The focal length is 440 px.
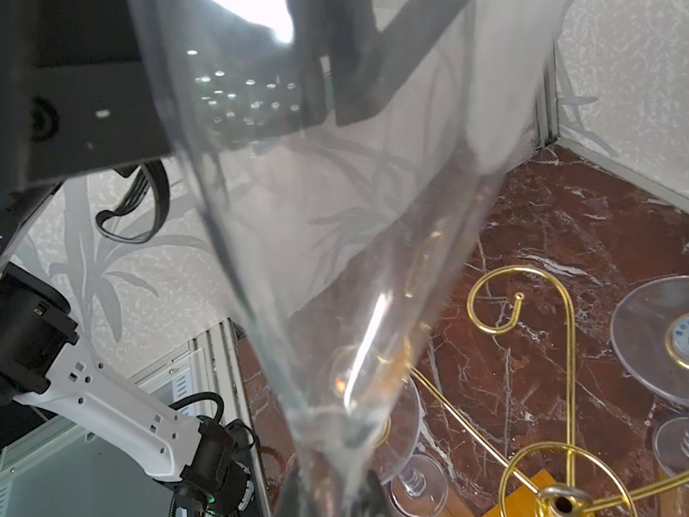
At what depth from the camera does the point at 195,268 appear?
790 mm

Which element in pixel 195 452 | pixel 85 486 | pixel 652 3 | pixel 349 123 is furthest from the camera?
pixel 85 486

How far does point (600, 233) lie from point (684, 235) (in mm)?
101

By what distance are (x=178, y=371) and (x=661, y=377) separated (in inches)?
30.93

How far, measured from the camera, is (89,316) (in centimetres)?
76.2

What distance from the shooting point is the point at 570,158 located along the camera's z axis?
2.660 feet

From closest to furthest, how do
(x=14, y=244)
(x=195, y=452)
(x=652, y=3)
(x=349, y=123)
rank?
(x=349, y=123)
(x=14, y=244)
(x=195, y=452)
(x=652, y=3)

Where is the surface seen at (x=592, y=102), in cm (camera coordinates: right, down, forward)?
(42.4, -25.2, 76.5)

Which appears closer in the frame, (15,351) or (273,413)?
(15,351)

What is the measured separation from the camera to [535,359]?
0.60m

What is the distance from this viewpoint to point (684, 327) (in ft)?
0.73

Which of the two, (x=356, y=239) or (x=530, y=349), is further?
(x=530, y=349)

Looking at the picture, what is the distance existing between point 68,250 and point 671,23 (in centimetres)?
91.3

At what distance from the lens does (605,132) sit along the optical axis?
2.542ft

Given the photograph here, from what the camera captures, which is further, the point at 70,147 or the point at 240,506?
the point at 240,506

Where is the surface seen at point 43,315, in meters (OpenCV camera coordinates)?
(-0.269, 0.047, 0.383)

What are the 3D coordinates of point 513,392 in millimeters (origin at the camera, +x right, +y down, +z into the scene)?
(216, 161, 585)

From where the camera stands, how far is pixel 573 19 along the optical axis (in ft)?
2.32

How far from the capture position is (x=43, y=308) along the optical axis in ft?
1.26

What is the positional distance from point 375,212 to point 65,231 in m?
0.74

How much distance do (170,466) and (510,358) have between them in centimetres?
44.5

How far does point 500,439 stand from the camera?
0.56 m

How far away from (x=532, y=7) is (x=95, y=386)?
18.76 inches
